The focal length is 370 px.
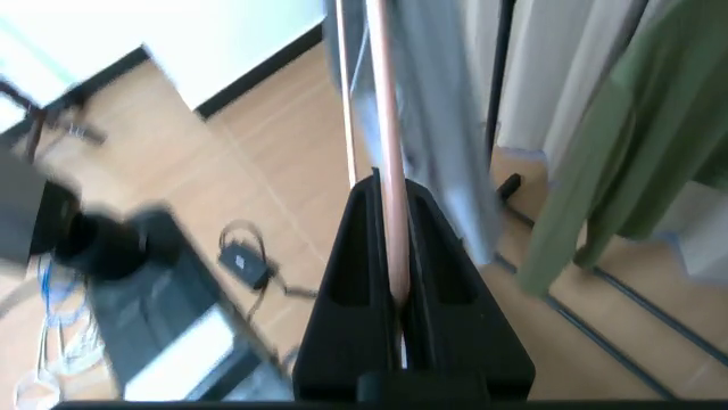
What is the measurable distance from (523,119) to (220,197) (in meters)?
1.188

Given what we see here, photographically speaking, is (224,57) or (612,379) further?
(224,57)

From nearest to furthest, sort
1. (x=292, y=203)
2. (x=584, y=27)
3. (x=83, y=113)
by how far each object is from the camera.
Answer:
(x=584, y=27)
(x=292, y=203)
(x=83, y=113)

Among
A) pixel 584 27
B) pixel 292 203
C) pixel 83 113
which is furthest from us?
pixel 83 113

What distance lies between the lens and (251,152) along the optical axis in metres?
1.596

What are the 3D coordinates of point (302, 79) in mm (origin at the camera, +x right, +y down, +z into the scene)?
(-271, -567, 1681)

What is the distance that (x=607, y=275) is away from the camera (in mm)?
984

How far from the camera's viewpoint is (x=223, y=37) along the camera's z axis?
1.744 m

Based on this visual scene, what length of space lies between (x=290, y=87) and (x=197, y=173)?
0.572 m

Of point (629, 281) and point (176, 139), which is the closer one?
point (629, 281)

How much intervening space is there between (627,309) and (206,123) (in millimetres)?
1774

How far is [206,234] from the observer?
148.8cm

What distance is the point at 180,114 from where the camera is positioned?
6.087 ft

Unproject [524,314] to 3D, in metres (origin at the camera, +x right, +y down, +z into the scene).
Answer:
(0.447, 0.304, 1.008)

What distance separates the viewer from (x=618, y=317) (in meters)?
0.942

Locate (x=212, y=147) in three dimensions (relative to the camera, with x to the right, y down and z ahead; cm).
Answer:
(-68.3, -25.8, 168.6)

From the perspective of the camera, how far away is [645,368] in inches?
34.80

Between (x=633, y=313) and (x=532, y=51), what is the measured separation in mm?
709

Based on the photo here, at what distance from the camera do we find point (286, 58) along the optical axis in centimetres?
181.5

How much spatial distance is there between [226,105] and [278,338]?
3.754ft

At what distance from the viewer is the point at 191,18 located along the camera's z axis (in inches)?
63.24

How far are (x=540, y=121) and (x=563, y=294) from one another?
48.5 centimetres

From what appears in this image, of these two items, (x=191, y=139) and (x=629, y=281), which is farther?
(x=191, y=139)
